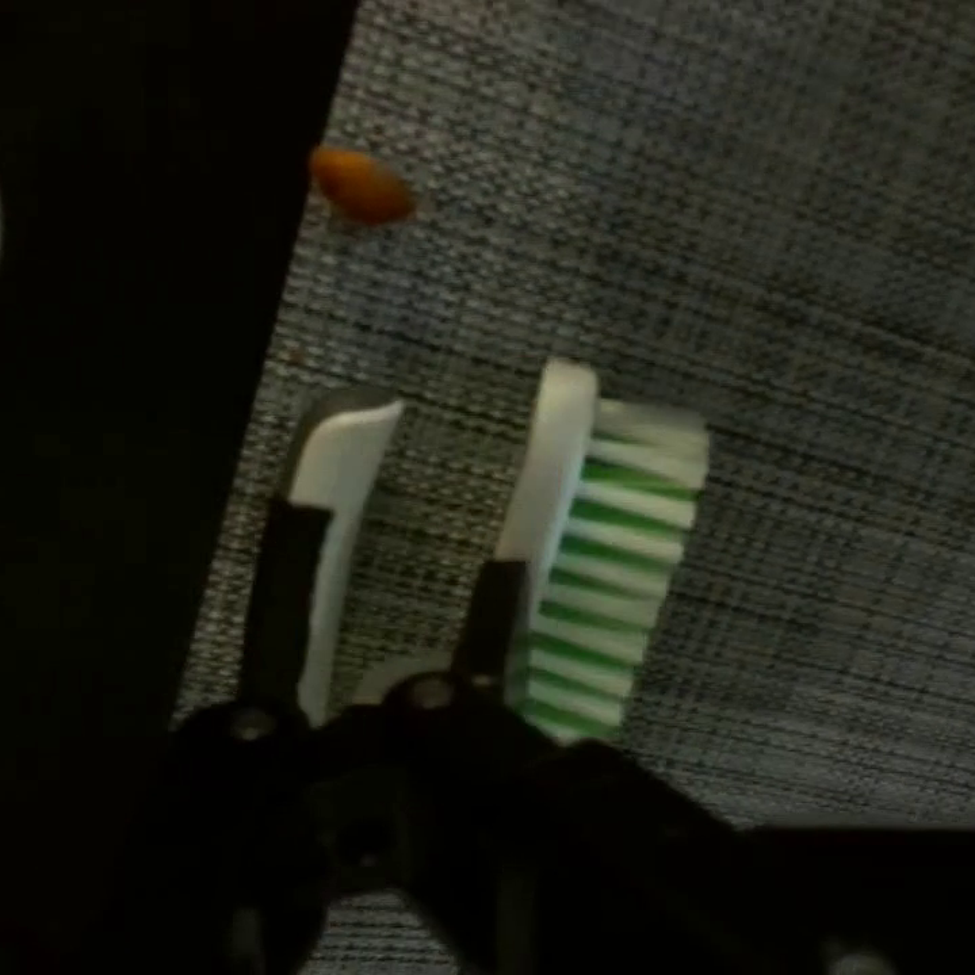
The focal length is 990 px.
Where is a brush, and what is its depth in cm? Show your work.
Location: (622, 581)
Edge pixels: (499, 534), (672, 580)
Size in the image = √((672 − 499)² + (580 − 534)²) = 179 px
Actual size ≈ 3.3 cm
Depth = focal length × actual size / size in the image = 990 × 3.3 / 179 = 18.3 cm
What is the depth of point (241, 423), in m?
0.18
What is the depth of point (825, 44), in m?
0.17
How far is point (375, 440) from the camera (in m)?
0.17
